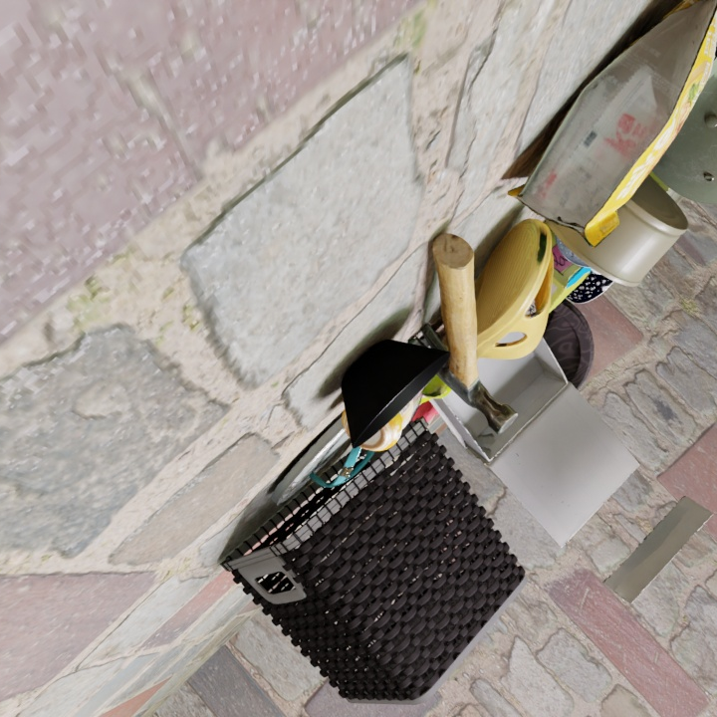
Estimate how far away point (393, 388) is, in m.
0.807
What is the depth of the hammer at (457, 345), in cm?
82.7
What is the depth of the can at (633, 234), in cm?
89.5
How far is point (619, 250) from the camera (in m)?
1.083
